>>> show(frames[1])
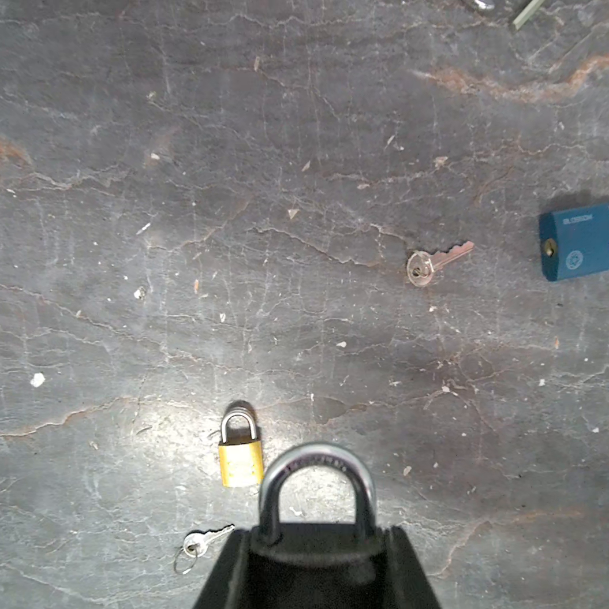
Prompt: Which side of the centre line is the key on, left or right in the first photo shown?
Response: right

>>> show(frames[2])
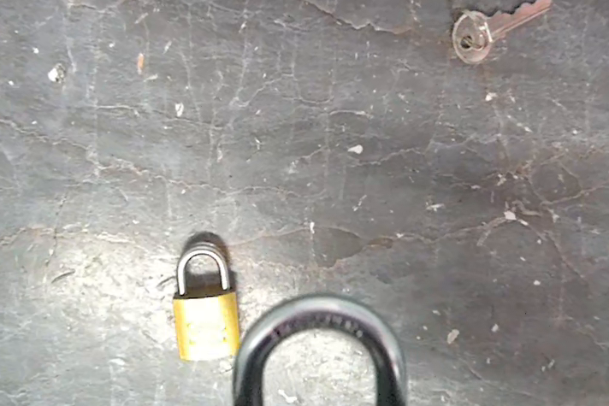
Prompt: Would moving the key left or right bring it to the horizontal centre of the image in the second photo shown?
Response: left

